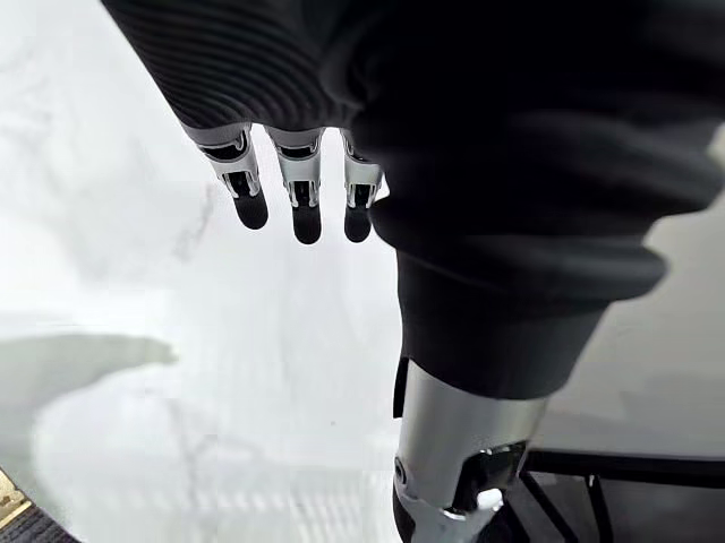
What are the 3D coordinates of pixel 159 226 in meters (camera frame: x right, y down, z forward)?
(-0.166, -0.045, 0.272)

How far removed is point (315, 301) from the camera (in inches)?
14.38

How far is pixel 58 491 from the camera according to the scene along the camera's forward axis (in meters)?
0.20

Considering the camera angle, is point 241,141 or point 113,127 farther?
point 113,127

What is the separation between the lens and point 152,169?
0.28 m

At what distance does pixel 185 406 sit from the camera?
0.25 m

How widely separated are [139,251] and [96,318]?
2.19 inches

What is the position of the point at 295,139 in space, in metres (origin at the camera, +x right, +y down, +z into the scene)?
(-0.027, -0.052, 0.125)

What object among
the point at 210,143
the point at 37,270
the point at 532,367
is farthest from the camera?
the point at 37,270

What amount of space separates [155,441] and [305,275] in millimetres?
189

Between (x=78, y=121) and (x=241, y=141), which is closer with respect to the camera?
(x=241, y=141)

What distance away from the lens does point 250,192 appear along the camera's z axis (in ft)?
0.54

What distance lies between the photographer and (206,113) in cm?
10.0

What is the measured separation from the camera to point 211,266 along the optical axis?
0.29 metres

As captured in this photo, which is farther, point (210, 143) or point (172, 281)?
point (172, 281)

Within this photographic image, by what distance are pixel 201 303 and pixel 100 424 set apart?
3.98 inches

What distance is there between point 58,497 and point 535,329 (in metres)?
0.27

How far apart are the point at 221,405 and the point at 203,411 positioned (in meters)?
0.01

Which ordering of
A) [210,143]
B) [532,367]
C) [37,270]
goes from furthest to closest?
[37,270] > [210,143] > [532,367]

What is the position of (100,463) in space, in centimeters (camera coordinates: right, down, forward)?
(-16.6, 11.1, 21.2)

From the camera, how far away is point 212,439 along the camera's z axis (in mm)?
259

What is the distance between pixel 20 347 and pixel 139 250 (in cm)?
9.1

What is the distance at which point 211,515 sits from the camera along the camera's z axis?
0.806ft
